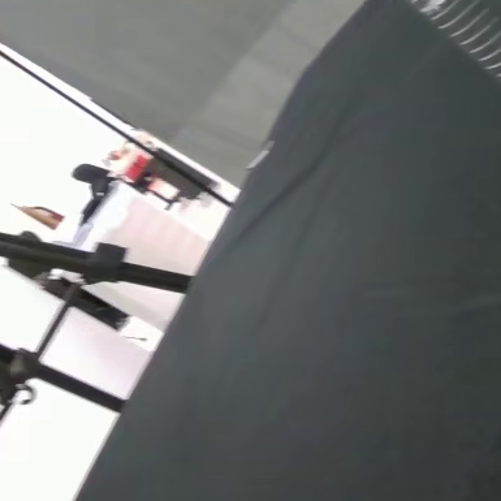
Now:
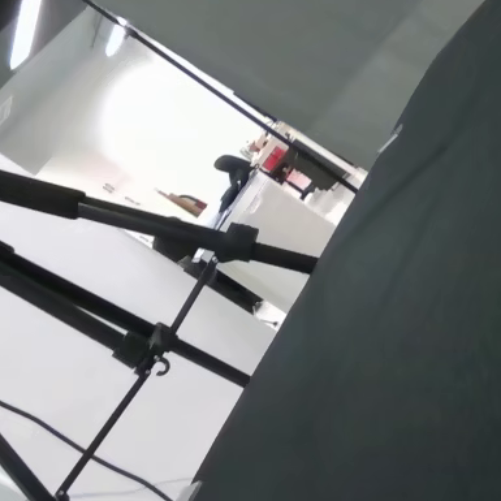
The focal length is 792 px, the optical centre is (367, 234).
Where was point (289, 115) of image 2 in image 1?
[152, 125]
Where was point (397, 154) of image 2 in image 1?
[268, 170]
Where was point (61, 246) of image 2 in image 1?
out of view
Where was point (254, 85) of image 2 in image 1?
[114, 95]
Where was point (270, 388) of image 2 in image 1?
[147, 412]
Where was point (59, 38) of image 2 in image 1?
out of view
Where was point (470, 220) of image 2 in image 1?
[343, 242]
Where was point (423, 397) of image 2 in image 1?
[305, 418]
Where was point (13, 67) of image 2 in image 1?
out of view
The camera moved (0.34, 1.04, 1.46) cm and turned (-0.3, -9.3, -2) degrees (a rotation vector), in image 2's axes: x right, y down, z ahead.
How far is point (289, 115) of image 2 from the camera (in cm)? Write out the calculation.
In image 1: (152, 125)
Lens distortion: small
Without the rotation = (152, 125) rotated by (0.3, 9.3, 2) degrees = (289, 119)
Parallax in y = 119 - 115 = 4 px, too small to triangulate
Depth ~ 187.6 cm
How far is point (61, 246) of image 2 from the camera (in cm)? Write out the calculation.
In image 1: out of view, so can't triangulate
Depth ~ 229.0 cm
